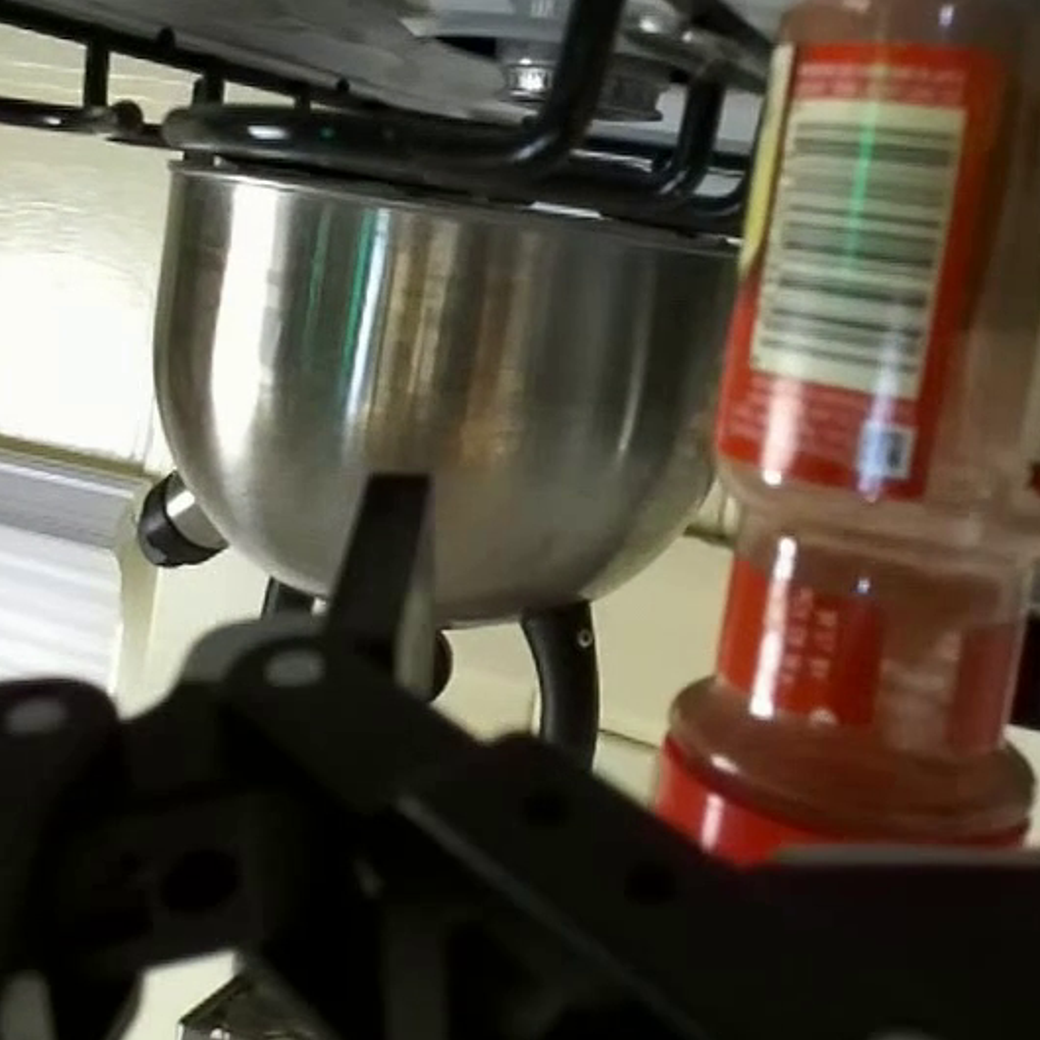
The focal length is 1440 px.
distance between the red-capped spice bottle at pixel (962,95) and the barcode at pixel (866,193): 1.4 cm.
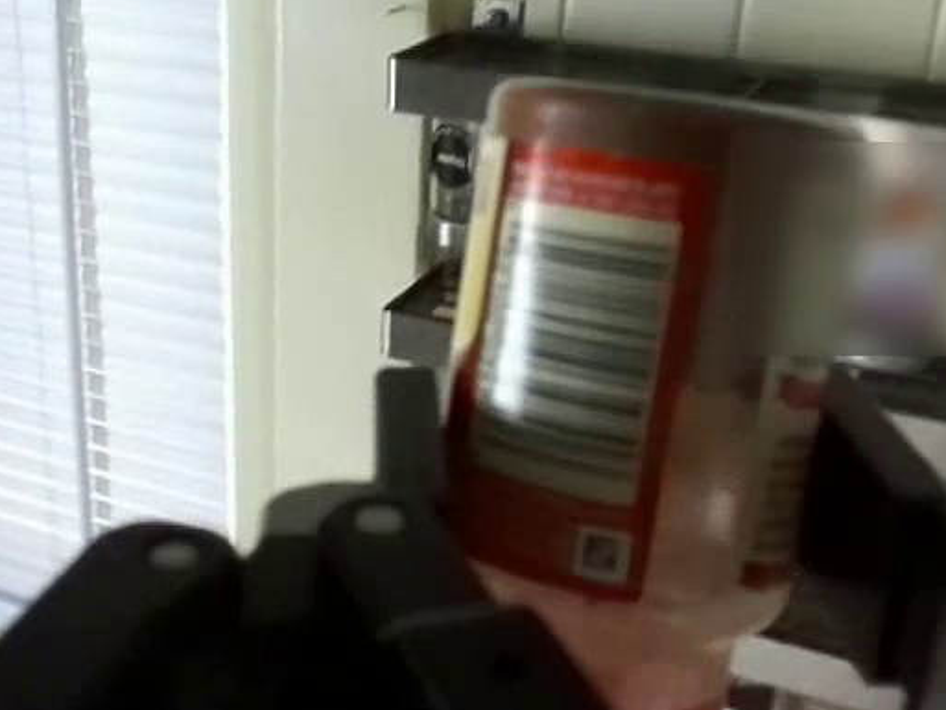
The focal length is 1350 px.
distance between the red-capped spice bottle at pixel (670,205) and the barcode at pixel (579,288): 1.2 cm.
